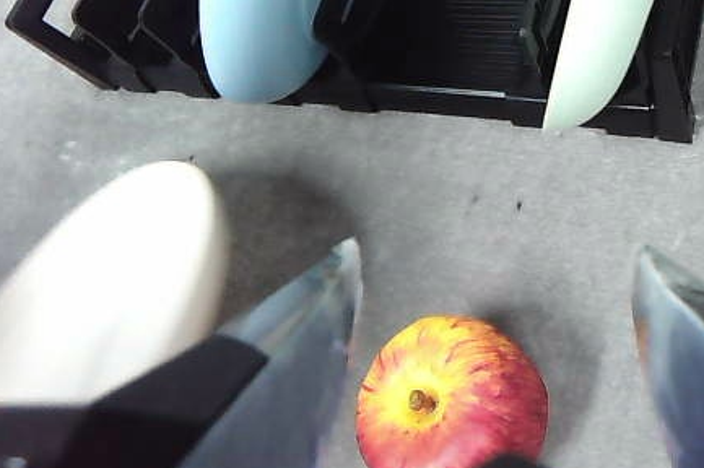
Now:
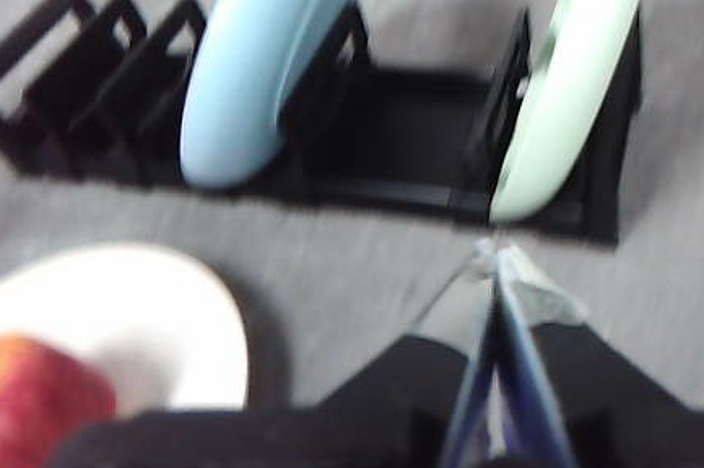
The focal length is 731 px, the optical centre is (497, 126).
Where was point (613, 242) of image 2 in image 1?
[687, 136]
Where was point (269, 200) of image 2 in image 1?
[328, 103]
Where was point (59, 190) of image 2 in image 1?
[137, 98]
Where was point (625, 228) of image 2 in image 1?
[701, 114]
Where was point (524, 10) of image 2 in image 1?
out of view
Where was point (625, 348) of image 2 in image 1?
[698, 253]
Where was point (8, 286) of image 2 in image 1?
[102, 208]
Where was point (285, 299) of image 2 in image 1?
[353, 206]
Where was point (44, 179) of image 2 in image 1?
[122, 89]
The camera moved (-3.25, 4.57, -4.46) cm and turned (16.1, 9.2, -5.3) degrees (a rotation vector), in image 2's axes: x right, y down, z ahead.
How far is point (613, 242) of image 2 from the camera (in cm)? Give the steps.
In image 1: (687, 136)
Lens distortion: small
With the camera's turn undone = (687, 136) rotated by (-16.1, -9.2, 5.3) degrees = (560, 357)
Disparity in y = 357 - 242 = 115 px
Pixels from centre = 357 - 126 = 231 px
Depth = (focal length · move down - pixels from centre · move ahead) / disparity = (731 · 4.57 - 231 · (-4.46)) / 115 = (3340.67 - (-1030.26)) / 115 = 4370.93 / 115 = 38.0 cm
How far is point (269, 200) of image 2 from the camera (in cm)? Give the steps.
In image 1: (328, 103)
Lens distortion: small
With the camera's turn undone = (328, 103) rotated by (-16.1, -9.2, 5.3) degrees = (184, 294)
Disparity in y = 294 - 200 = 94 px
Pixels from centre = 294 - 126 = 168 px
Depth = (focal length · move down - pixels from centre · move ahead) / disparity = (731 · 4.57 - 168 · (-4.46)) / 94 = (3340.67 - (-749.28)) / 94 = 4089.95 / 94 = 43.5 cm
